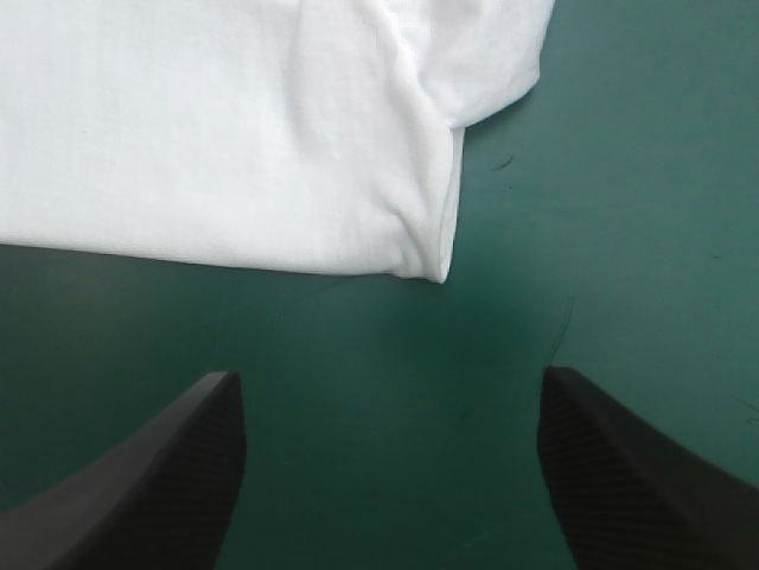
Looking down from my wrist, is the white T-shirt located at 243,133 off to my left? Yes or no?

Yes

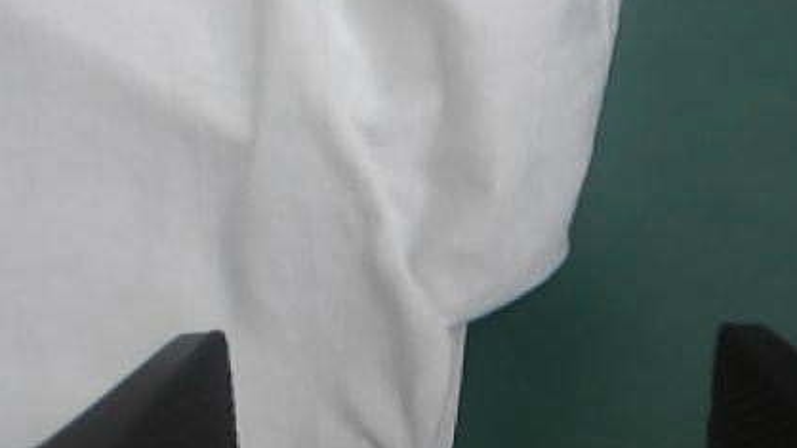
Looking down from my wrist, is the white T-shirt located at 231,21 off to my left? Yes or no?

Yes

